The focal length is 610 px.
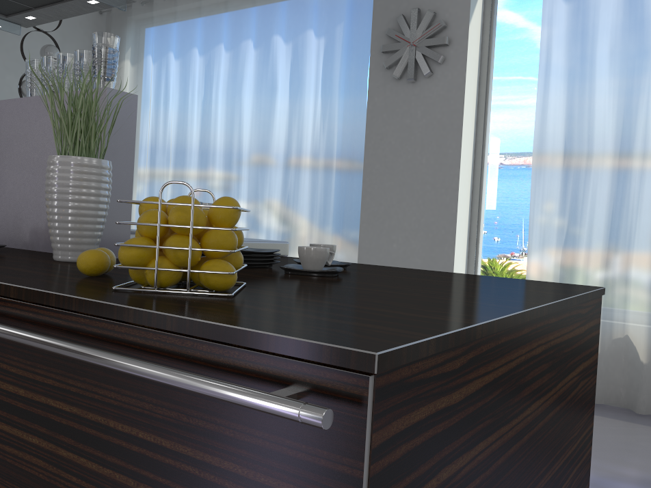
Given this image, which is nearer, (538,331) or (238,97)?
(538,331)

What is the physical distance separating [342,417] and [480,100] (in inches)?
156

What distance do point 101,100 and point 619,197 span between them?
3.05 m

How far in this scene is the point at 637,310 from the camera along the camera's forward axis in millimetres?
3518

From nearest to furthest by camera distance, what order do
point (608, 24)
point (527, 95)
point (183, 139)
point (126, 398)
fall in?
point (126, 398), point (608, 24), point (527, 95), point (183, 139)

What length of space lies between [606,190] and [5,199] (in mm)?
3168

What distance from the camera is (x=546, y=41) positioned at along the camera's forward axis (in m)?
3.84

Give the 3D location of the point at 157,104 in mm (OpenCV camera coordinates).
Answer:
(-1609, -1341, 5801)

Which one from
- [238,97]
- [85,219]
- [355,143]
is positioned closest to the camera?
[85,219]

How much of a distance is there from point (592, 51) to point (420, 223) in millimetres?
1511

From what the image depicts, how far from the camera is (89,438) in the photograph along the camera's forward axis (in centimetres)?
83

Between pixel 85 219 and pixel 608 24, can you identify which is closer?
pixel 85 219

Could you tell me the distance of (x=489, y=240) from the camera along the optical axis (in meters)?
4.21

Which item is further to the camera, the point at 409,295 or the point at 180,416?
the point at 409,295

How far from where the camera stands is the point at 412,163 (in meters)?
4.24

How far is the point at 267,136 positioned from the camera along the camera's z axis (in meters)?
5.08

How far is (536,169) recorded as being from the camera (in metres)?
3.86

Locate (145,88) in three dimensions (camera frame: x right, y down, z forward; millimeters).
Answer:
(-1775, -1533, 5961)

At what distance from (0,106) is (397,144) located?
289 centimetres

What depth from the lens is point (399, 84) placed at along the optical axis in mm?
4298

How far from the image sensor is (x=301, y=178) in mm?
4905

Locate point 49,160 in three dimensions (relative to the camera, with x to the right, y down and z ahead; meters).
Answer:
(-0.64, -0.19, 1.40)

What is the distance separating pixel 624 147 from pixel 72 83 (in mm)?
3173
